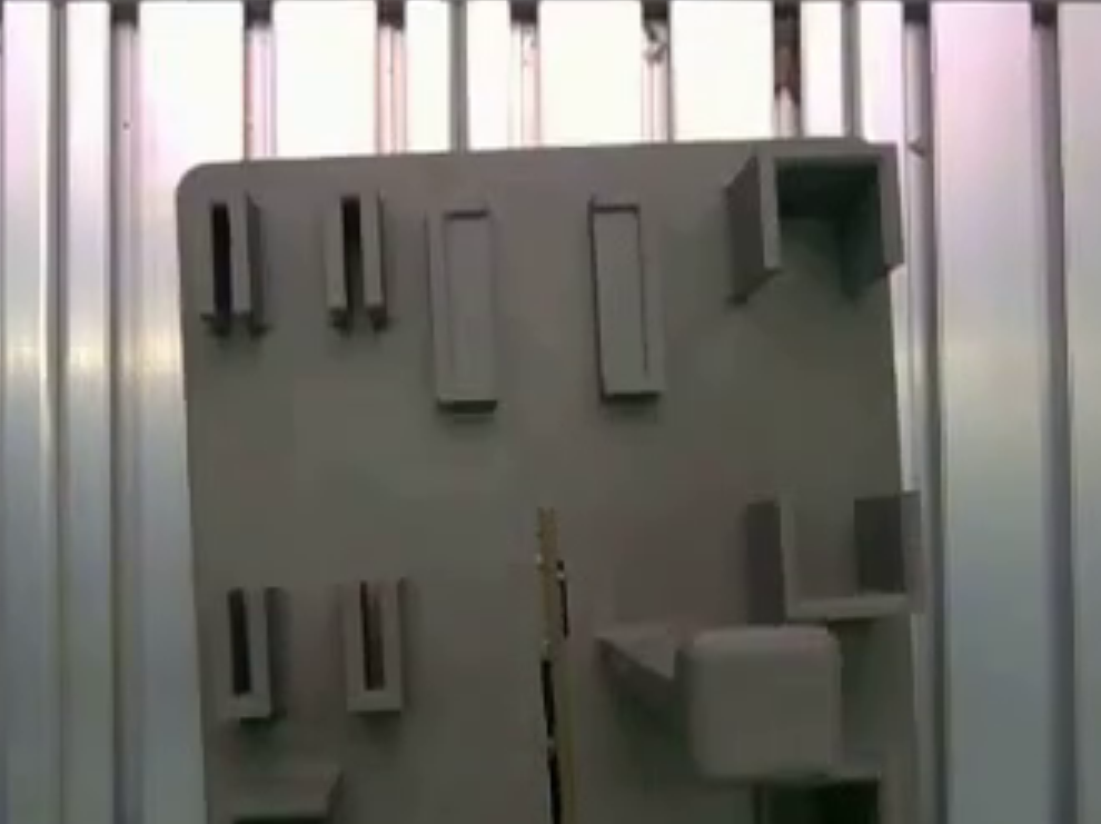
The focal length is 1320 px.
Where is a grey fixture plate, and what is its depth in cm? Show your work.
Position in the image: (628, 338)
Opposite edges: (196, 542), (906, 502)
Size in the image = sqrt((906 - 196)^2 + (542 - 502)^2) = 711 px
True size ≈ 19.9 cm
Depth = focal length * true size / size in the image = 1320 * 19.9 / 711 = 36.9 cm
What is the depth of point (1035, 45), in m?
0.405
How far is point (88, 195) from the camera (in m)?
0.391
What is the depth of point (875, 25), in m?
0.398
